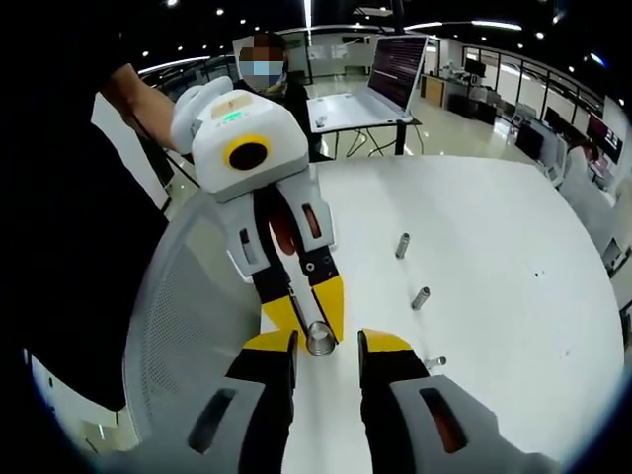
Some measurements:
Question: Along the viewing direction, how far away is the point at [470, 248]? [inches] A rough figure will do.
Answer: ~14 in

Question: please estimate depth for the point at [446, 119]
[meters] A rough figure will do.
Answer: ~2.95 m

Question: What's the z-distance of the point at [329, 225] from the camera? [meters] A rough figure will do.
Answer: ~0.15 m

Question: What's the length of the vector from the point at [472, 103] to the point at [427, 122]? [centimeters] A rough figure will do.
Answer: ~191 cm

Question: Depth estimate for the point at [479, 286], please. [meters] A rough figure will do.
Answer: ~0.30 m

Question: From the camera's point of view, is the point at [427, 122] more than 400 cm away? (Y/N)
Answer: N

